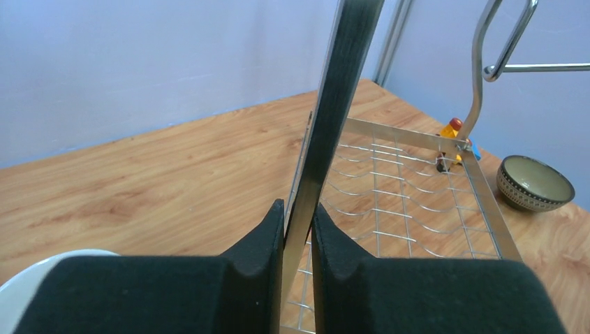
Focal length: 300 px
- So how far away from us is the spot at pixel (44, 161) in this picture, in cm?
= 45.5
- What distance is there between the spot at pixel (288, 134) and the spot at pixel (403, 22), in cm?
= 44.7
- Estimate the true distance between the spot at pixel (308, 84) and the spot at pixel (201, 164). Answer in cm.
= 34.6
- Estimate how far from the lens the spot at pixel (288, 134) is. Answer in cm.
= 59.0
- What distance is the spot at pixel (308, 84) from the camera at, in cm?
= 71.6
- Relative to the camera, is the spot at pixel (403, 22) nearer than the spot at pixel (81, 235)? (yes/no)
= no
- How far is the spot at pixel (201, 164) from where the picture was taken, in cm?
= 49.6
